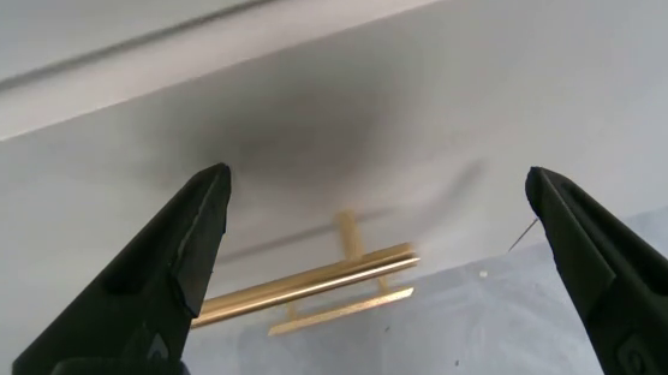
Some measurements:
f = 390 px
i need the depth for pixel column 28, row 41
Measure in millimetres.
121mm
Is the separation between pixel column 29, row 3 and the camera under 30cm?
Yes
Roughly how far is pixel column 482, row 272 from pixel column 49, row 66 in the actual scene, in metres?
0.61m
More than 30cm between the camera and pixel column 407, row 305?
Yes
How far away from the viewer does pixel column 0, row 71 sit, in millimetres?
126mm
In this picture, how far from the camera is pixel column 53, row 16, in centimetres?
12cm
